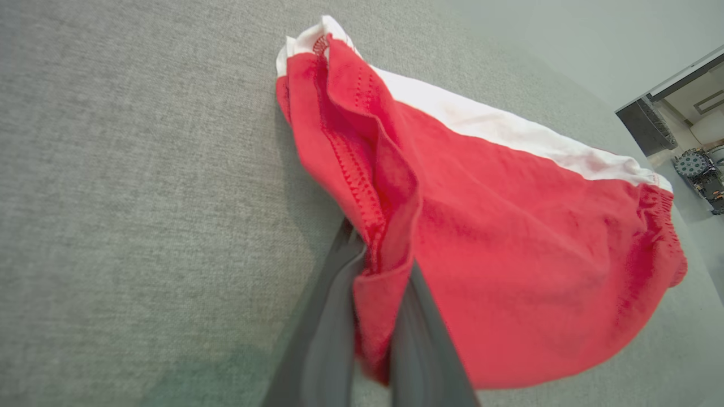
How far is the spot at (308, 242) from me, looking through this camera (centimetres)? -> 11.6 centimetres.
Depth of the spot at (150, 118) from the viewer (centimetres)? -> 10.6 centimetres.
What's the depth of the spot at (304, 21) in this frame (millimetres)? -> 169 millimetres.
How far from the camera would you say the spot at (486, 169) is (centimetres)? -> 17.1 centimetres.
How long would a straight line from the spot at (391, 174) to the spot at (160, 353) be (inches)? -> 3.8 inches.
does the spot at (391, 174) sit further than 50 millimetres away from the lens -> Yes.
